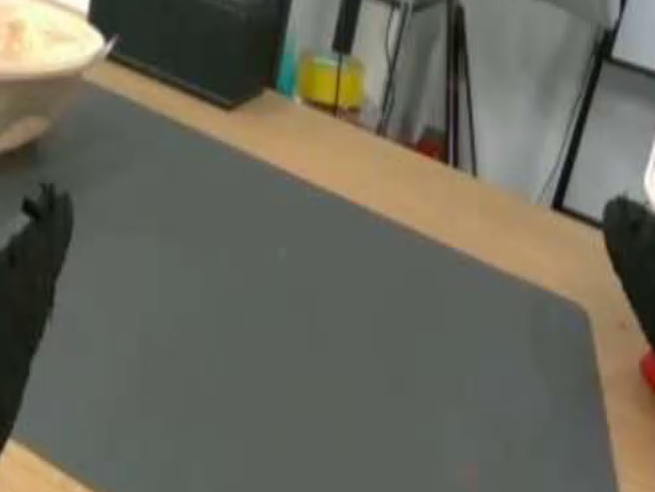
distance between pixel 149,399 and pixel 538,178 (cm) = 303.3
pixel 133,424 range from camera (cm) = 32.4
pixel 484,302 compared to pixel 149,399, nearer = pixel 149,399
measured distance pixel 278,248 to pixel 484,302 (cm) = 17.3
pixel 90,154–pixel 133,424 distance (cm) = 28.3
pixel 278,248 depth (cm) = 51.6
pixel 90,154 or pixel 538,178 nearer camera = pixel 90,154
estimated depth of pixel 511,88 (cm) = 312.1
